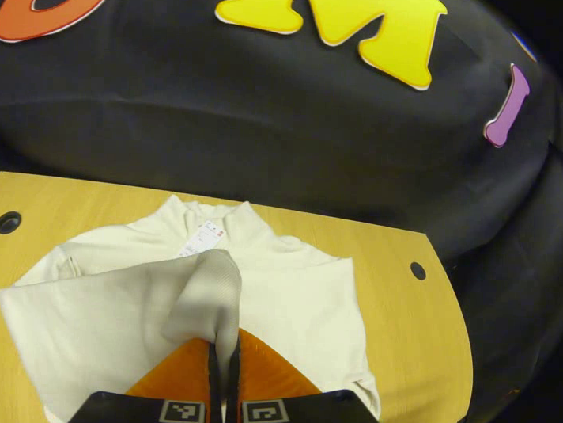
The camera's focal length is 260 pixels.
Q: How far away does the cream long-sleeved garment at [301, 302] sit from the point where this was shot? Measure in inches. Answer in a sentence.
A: The range from the camera to the cream long-sleeved garment at [301, 302] is 13.6 inches.
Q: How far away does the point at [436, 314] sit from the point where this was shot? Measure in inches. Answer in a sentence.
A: The range from the camera to the point at [436, 314] is 17.1 inches.
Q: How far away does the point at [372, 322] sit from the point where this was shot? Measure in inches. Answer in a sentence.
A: The range from the camera to the point at [372, 322] is 14.4 inches.
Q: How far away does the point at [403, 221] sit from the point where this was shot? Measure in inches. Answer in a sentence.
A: The range from the camera to the point at [403, 221] is 22.8 inches.
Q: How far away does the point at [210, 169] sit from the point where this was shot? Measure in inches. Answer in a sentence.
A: The range from the camera to the point at [210, 169] is 15.8 inches.
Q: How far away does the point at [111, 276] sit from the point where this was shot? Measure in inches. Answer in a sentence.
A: The range from the camera to the point at [111, 276] is 8.8 inches.
